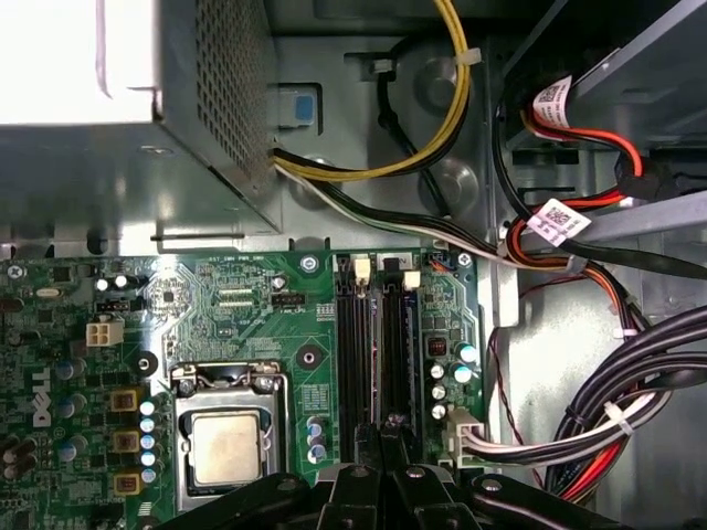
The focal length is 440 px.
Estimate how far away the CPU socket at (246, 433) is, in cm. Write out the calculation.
Real span ≈ 5.0 cm
Opposite edges: (174, 437), (289, 431)
Span in the image = sqrt((289 - 174)^2 + (437 - 431)^2) = 115 px
Depth = focal length * real span / span in the image = 440 * 5.0 / 115 = 19.1 cm
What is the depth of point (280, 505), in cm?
8.9
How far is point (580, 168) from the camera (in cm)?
21.5
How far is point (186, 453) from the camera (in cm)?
19.3
